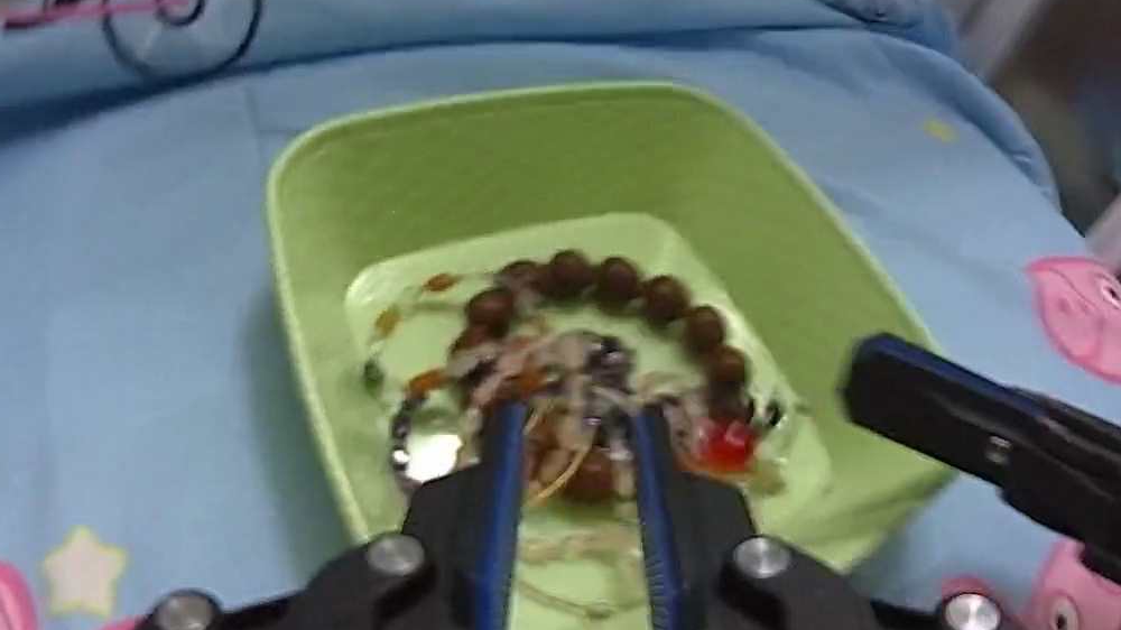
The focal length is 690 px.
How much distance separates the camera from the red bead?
7.6 in
